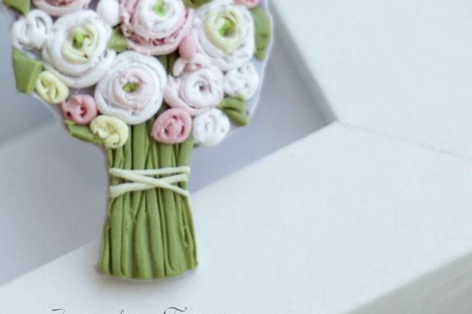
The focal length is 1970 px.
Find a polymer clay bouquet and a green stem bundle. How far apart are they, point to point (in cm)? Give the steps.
Polymer clay bouquet: pixel (143, 61), depth ≈ 25.3 cm
Green stem bundle: pixel (147, 216), depth ≈ 25.4 cm
Gap in the image plane ≈ 2.0 cm
Depth gap = 25.4 - 25.3 = 0.1 cm
Straight-line distance = √(gap in the image plane² + depth gap²) = √(2.0² + 0.1²) = 2.0 cm
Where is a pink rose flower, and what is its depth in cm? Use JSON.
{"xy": [154, 19], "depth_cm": 25.3}
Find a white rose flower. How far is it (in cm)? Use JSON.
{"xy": [79, 48], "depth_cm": 25.2}
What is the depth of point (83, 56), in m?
0.251
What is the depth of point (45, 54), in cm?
25.4
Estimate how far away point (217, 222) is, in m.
0.259
